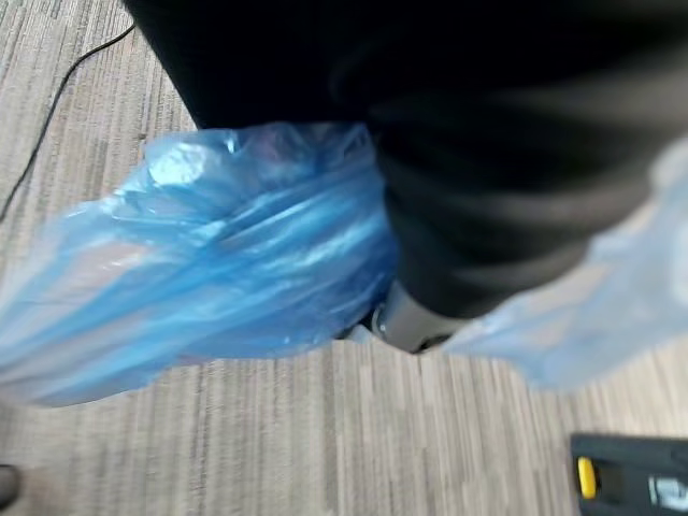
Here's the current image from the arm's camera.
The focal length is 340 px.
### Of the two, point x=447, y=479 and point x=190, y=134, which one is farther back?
Point x=447, y=479.

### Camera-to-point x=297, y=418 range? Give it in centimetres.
62.2 cm or so.

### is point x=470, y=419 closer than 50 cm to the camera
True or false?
false

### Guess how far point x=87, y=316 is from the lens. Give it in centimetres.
Around 12.0 cm.

